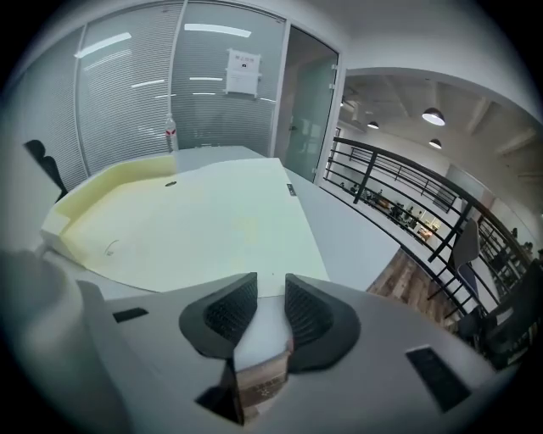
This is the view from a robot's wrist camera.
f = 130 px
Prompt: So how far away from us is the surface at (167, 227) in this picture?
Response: 0.142 m

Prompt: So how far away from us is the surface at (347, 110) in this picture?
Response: 3.184 m

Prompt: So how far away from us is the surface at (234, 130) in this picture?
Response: 1.173 m

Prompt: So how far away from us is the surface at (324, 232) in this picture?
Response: 0.180 m

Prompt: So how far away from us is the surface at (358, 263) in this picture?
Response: 0.137 m

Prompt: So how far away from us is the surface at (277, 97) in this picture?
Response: 1.122 m

